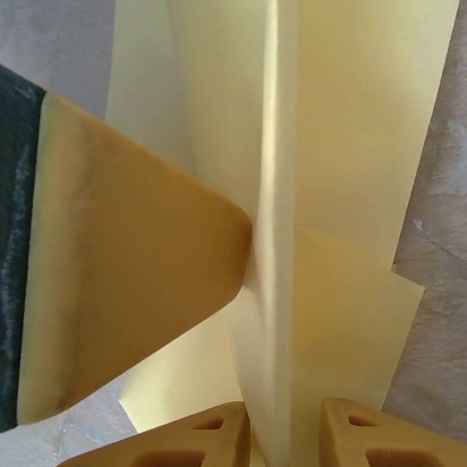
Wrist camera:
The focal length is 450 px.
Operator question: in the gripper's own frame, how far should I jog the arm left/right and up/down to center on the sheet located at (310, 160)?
0.2 inches to the right and 1.9 inches up

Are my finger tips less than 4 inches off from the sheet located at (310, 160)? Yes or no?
yes

